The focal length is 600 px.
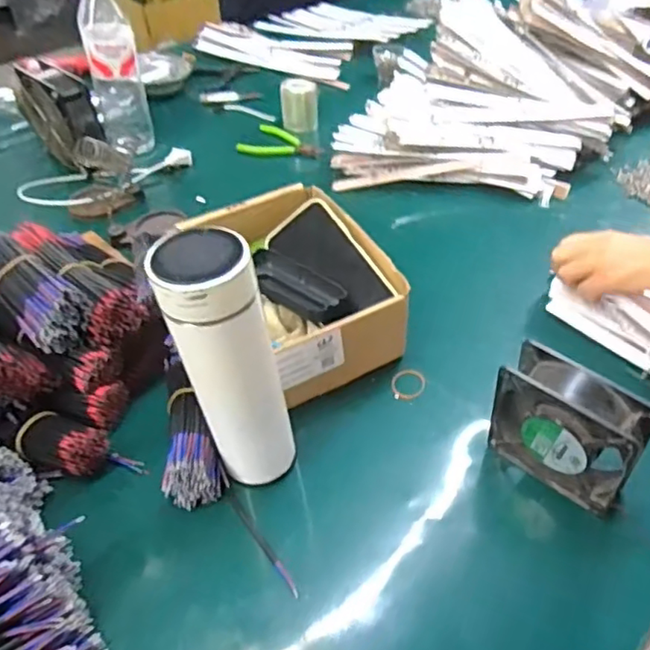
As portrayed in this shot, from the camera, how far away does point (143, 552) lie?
0.487 metres

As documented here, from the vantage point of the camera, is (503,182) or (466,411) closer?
(466,411)

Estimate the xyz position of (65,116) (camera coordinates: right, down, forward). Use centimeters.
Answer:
(-31.1, -25.1, 82.3)

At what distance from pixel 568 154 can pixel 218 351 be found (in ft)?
2.174

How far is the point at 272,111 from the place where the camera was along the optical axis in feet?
3.519

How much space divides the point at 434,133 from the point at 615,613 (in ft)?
2.155

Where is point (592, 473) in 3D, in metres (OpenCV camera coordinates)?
(0.227, 0.126, 0.470)

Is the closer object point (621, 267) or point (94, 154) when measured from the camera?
point (621, 267)

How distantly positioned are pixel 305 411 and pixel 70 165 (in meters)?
0.528

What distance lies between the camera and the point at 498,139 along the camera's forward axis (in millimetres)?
857

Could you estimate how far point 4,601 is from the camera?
0.420m

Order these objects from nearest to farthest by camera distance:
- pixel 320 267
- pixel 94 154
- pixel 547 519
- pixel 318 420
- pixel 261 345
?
pixel 261 345
pixel 547 519
pixel 318 420
pixel 320 267
pixel 94 154

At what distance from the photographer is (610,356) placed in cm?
60.0

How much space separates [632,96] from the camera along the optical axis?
97.0cm

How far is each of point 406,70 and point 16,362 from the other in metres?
0.691

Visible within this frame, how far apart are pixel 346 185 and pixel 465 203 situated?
0.547 ft

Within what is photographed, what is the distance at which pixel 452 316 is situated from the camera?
0.656 metres

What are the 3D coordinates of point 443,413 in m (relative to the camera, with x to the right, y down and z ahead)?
(0.119, 0.089, 0.576)

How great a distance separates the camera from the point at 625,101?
3.175ft

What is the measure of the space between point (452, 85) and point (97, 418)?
2.174ft

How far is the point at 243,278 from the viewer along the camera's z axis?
39.5cm

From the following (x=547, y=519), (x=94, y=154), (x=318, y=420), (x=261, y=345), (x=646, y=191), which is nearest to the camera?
(x=261, y=345)

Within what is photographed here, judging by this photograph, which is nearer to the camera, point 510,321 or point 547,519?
point 547,519
